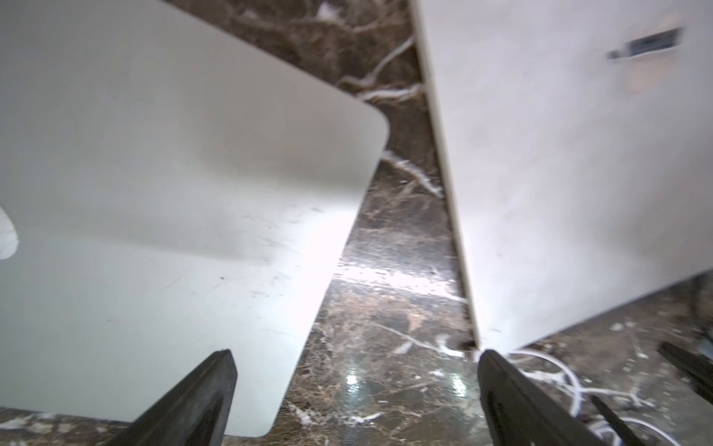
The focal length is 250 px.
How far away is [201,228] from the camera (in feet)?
0.390

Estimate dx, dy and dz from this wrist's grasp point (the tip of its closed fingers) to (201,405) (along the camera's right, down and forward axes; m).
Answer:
(-0.047, 0.002, -0.019)

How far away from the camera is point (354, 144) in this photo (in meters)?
0.116

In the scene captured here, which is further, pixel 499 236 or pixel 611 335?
pixel 611 335

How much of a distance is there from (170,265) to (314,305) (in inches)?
2.95

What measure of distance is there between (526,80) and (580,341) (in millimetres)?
209

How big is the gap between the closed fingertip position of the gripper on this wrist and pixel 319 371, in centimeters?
9.9

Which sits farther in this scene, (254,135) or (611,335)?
(611,335)

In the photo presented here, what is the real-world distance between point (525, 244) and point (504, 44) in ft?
0.326

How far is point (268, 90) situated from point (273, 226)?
0.187 feet

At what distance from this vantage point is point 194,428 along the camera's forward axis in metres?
0.076

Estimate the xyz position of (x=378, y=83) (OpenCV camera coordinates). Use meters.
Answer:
(0.012, -0.062, 0.119)

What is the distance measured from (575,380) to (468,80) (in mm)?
267

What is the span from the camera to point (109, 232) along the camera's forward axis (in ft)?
0.371

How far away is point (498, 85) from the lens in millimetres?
114

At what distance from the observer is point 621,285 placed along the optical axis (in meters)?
0.171

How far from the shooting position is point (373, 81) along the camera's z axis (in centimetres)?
11.9

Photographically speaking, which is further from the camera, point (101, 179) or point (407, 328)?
point (407, 328)

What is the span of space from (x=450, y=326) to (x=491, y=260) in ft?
0.196

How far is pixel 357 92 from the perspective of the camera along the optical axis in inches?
4.69

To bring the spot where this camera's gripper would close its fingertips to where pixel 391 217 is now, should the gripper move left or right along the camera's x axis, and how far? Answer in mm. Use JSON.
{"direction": "right", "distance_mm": 22}

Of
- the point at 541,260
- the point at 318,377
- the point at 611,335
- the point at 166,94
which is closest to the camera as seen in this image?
the point at 166,94

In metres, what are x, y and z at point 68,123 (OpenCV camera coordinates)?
(-0.111, -0.036, 0.097)

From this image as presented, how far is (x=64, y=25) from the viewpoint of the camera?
0.088 metres

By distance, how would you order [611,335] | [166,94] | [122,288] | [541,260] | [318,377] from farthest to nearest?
[611,335] > [318,377] > [541,260] > [122,288] > [166,94]

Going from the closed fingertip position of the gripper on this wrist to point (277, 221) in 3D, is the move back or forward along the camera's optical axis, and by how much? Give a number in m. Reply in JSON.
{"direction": "forward", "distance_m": 0.028}

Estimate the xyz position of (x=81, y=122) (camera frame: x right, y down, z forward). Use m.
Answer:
(-0.106, -0.037, 0.098)
